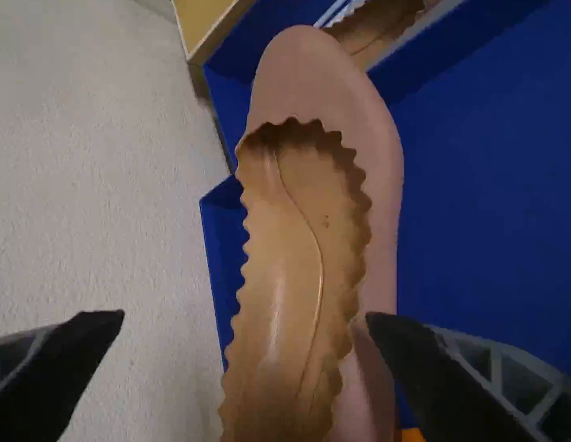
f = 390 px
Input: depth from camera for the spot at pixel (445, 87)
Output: From the lens, the spot at pixel (445, 87) is about 215 mm away.
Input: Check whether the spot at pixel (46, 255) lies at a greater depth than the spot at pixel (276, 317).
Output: yes
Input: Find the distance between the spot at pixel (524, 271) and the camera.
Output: The spot at pixel (524, 271) is at a depth of 175 mm.
